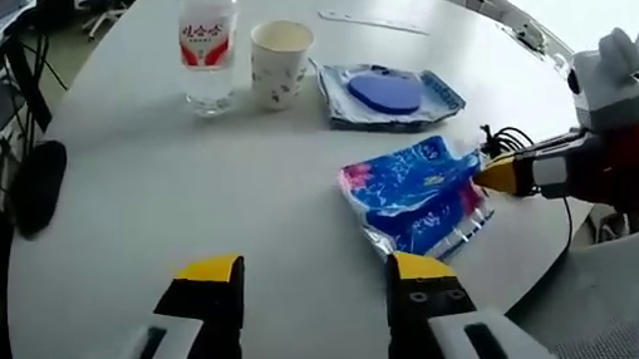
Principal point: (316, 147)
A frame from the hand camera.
Relative to the camera, where is the wet-wipe packet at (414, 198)? Axes are x forward, y left, z up; units are m. Answer: [0.201, -0.080, -0.047]
Using a camera-centered coordinate system with x forward, y left, z up, where is the white paper cup, in m? Answer: [0.282, 0.039, 0.109]
